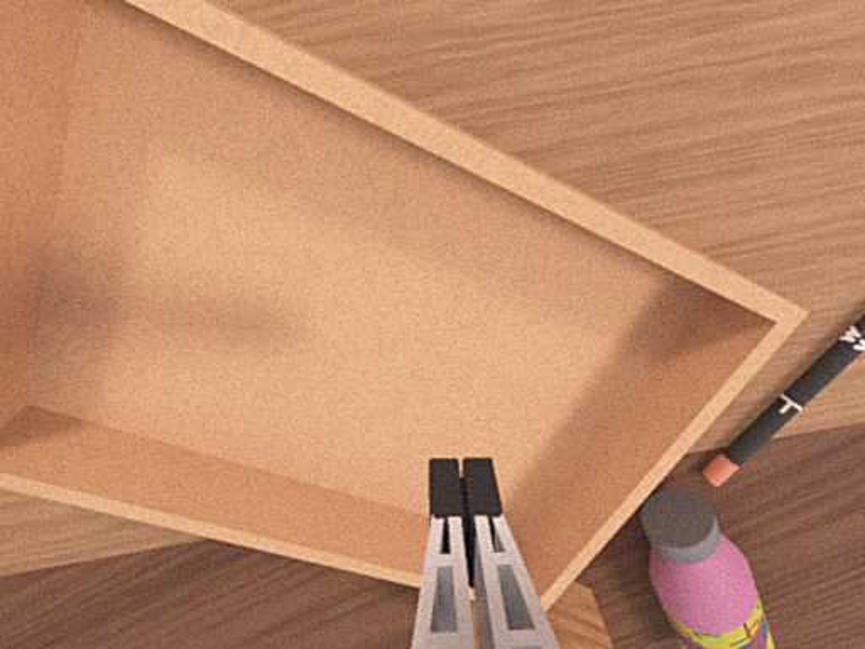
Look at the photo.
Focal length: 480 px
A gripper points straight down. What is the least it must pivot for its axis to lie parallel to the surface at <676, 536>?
0°
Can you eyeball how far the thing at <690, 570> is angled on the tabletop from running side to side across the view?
63°
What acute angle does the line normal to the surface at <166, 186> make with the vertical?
0°
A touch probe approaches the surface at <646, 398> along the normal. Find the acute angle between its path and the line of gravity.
90°
